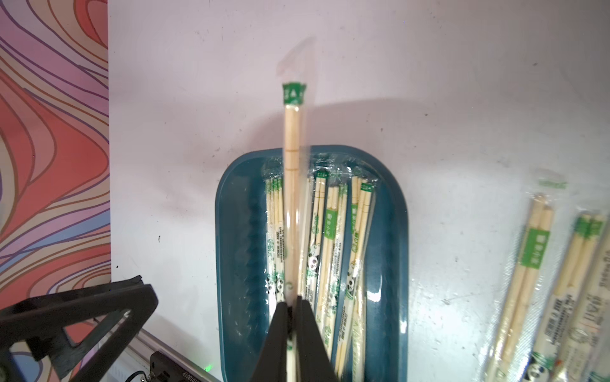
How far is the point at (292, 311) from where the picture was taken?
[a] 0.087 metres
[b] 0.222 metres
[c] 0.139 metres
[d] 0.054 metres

a

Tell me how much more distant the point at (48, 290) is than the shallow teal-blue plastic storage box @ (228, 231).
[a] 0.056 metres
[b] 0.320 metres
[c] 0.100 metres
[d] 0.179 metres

d

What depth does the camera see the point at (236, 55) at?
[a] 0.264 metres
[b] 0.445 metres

a

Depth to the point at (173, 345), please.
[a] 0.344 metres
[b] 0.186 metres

a

